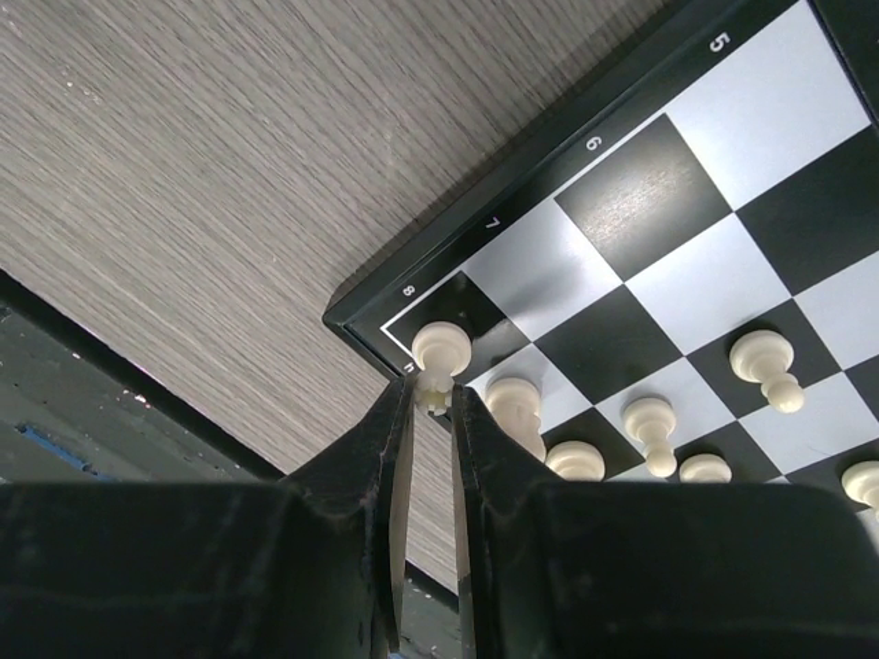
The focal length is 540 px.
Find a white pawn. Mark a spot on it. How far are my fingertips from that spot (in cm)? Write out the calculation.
Where the fingertips would meet: pixel (431, 394), depth ~ 14.9 cm
White pawn: pixel (761, 356), depth ~ 14.5 cm
Ahead = object depth - fingertip depth = 14.5 - 14.9 = -0.4 cm
Right of the fingertips ~ 9.0 cm
Down from the fingertips ~ -1.1 cm
Distance = sqrt(ahead**2 + right**2 + down**2) = sqrt((-0.4)**2 + 9.0**2 + (-1.1)**2) = 9.1 cm
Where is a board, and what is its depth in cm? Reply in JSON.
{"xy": [691, 209], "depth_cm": 13.3}
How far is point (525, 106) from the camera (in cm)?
14.0
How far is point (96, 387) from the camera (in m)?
0.218
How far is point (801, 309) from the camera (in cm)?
14.4
